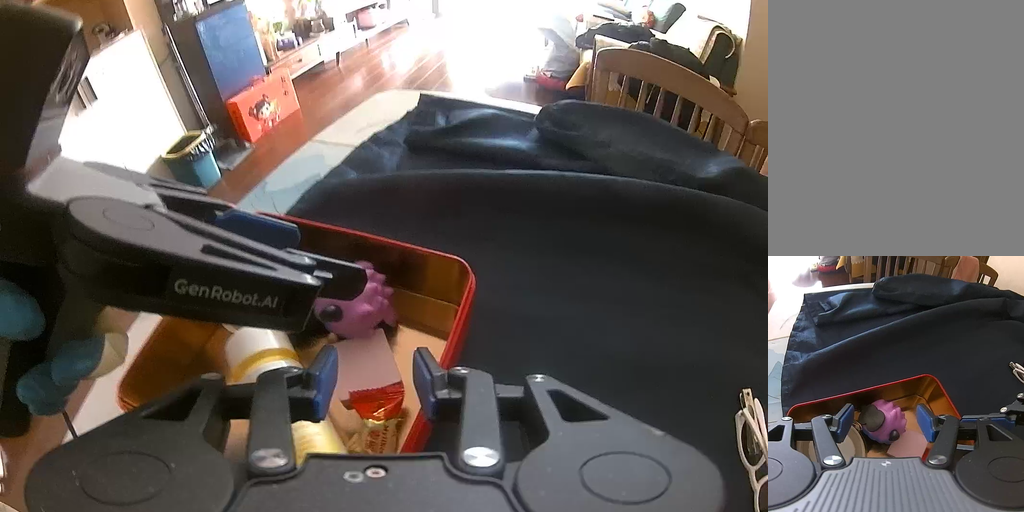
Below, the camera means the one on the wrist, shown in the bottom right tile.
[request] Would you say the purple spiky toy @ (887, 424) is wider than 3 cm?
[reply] Yep
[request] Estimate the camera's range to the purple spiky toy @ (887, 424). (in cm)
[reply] 18.1 cm
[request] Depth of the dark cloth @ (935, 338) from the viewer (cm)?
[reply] 34.2 cm
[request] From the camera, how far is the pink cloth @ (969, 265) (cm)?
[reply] 88.4 cm
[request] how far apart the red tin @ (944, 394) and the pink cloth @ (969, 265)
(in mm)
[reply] 1035 mm
